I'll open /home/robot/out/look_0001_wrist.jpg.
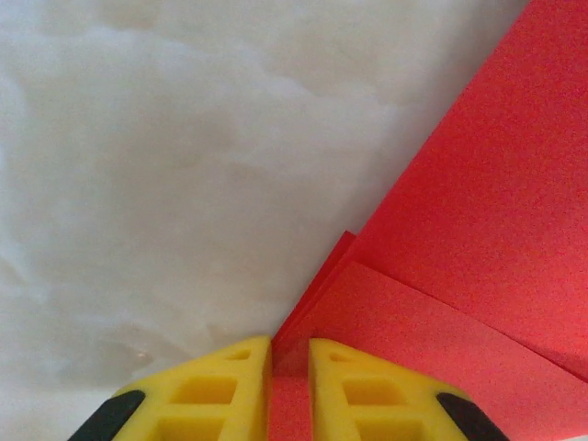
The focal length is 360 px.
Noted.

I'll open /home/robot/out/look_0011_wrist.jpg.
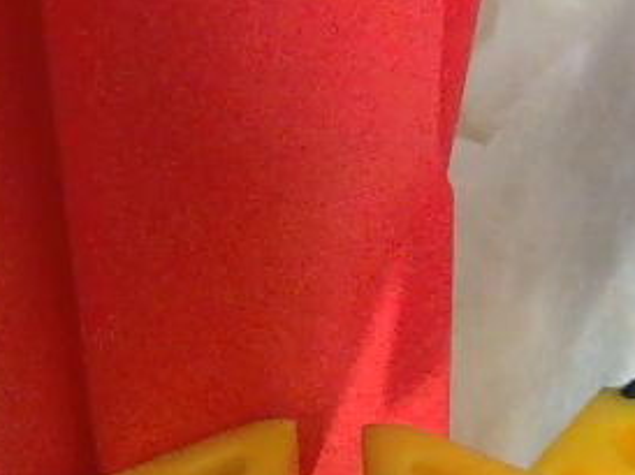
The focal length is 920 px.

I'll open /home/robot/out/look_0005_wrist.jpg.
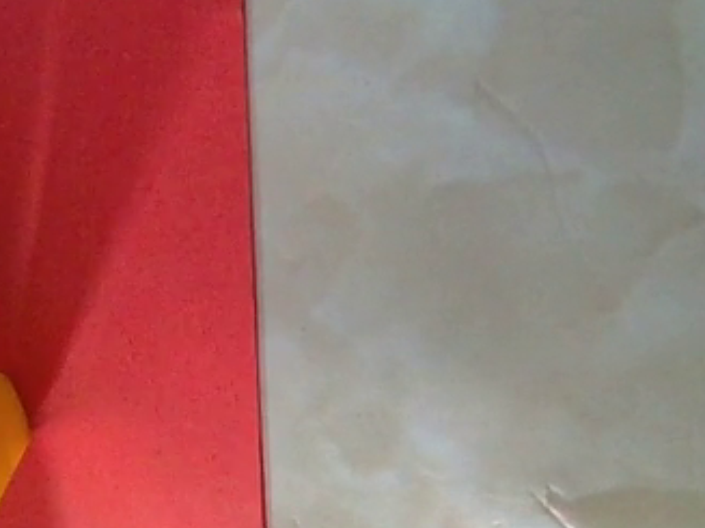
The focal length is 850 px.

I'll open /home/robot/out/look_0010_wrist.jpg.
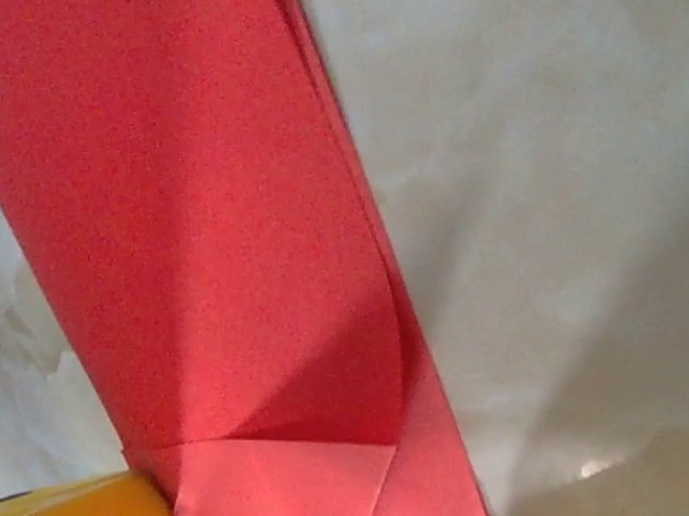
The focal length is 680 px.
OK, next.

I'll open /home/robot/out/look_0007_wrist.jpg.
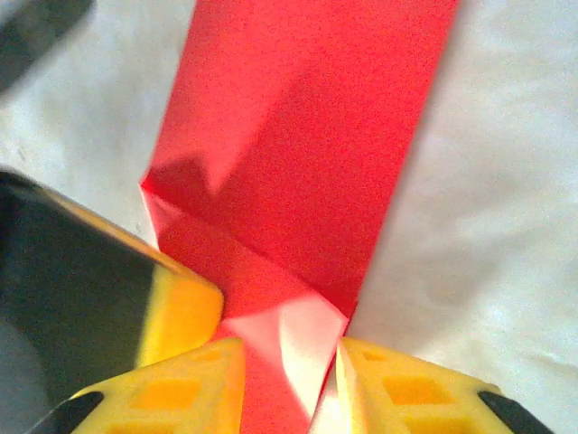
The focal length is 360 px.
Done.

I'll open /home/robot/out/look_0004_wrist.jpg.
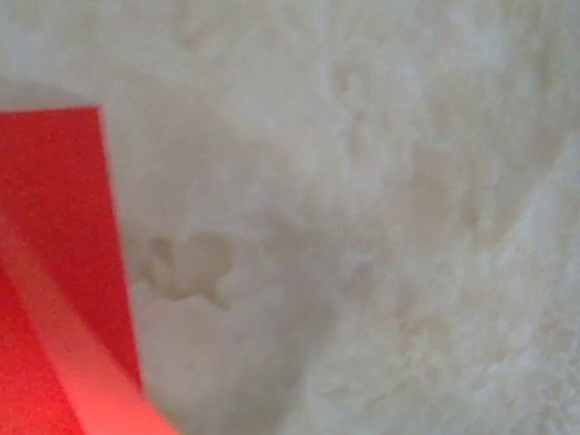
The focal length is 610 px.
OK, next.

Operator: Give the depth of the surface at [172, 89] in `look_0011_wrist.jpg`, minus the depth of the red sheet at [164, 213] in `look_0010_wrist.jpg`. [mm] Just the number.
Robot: -42
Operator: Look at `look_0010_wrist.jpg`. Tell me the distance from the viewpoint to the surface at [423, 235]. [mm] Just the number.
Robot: 82
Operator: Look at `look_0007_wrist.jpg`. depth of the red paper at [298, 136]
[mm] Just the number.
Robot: 119
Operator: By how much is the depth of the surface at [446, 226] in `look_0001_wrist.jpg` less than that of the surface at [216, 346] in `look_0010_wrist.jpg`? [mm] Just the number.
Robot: 36
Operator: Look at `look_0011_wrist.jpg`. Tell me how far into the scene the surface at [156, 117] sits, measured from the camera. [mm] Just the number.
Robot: 72
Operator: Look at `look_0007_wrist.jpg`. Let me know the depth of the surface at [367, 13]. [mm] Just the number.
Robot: 111
